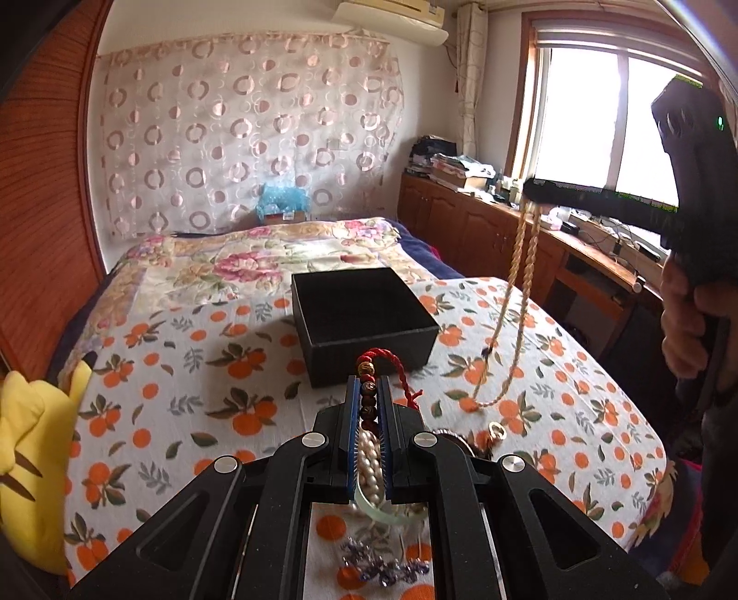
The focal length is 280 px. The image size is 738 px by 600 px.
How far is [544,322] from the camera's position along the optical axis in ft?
1.35

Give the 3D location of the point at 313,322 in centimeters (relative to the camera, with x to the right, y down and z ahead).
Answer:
(-6.5, 1.0, 33.3)

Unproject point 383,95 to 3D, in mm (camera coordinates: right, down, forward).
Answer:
(117, -1651, 1681)

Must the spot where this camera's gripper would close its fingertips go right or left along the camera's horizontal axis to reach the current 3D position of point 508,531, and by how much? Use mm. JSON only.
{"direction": "right", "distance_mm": 33}

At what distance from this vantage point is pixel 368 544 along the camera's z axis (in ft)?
0.49

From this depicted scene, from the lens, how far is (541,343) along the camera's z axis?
0.36 meters

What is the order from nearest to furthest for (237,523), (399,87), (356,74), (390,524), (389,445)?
(237,523)
(389,445)
(390,524)
(356,74)
(399,87)

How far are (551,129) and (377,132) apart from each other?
1.31 m

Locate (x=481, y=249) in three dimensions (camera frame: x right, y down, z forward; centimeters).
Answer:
(68.3, -39.4, 159.5)

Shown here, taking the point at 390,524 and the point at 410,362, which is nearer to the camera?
the point at 390,524

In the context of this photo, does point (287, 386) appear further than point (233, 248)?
No

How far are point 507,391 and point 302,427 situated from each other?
0.22 metres

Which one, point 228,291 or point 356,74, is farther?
point 356,74

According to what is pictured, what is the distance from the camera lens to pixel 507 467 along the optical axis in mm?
61

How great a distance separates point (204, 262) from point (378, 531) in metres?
1.19

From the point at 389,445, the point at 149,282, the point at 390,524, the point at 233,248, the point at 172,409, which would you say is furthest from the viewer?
the point at 233,248

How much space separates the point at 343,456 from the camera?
0.07 m

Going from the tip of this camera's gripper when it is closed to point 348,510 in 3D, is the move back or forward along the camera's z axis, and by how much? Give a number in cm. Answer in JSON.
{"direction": "forward", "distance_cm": 4.1}

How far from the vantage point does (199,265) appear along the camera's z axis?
1013 mm

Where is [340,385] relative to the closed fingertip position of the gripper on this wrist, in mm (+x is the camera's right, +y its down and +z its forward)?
(-27, 34, 140)

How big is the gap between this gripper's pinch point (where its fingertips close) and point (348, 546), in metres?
0.12

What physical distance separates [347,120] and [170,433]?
7.066 ft

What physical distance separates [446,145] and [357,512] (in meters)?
2.34

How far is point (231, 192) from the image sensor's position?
170.5 centimetres

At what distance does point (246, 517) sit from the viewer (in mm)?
57

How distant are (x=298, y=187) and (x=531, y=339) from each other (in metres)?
1.98

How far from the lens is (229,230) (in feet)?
6.03
